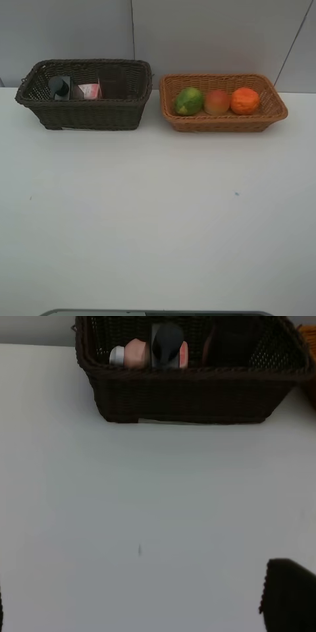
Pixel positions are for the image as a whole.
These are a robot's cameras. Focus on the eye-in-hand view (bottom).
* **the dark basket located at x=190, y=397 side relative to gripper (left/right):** Right
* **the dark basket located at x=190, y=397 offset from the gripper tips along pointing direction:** 393 millimetres
